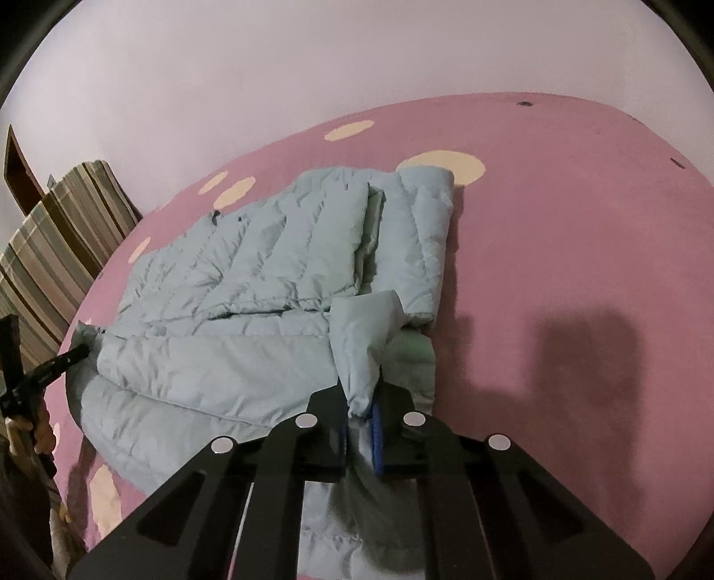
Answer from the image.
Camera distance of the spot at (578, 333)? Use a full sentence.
From the lens, the spot at (578, 333) is about 121 millimeters away.
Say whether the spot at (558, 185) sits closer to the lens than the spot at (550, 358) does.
No
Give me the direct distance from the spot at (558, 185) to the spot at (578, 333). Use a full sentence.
Measured point to point, the spot at (558, 185) and the spot at (578, 333) are 168 millimeters apart.
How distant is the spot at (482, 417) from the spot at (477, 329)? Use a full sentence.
The Euclidean distance from the spot at (477, 329) to the spot at (482, 417) measures 52 millimeters.
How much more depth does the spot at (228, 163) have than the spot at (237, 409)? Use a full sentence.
Relative to the spot at (237, 409), the spot at (228, 163) is further back by 564 millimeters.
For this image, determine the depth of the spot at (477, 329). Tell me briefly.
The depth at the spot at (477, 329) is 147 millimeters.
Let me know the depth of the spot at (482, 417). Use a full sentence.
The range from the camera to the spot at (482, 417) is 116 millimeters.
